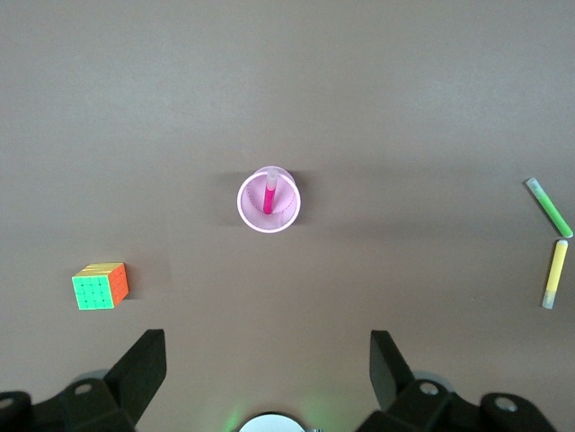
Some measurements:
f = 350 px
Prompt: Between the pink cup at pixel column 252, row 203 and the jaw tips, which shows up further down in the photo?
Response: The jaw tips.

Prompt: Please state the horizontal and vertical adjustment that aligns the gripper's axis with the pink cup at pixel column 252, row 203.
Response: Left: 5 centimeters, up: 5 centimeters.

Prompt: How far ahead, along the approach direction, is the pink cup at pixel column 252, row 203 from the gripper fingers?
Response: 43 centimeters.

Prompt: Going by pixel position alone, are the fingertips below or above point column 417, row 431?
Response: Above.

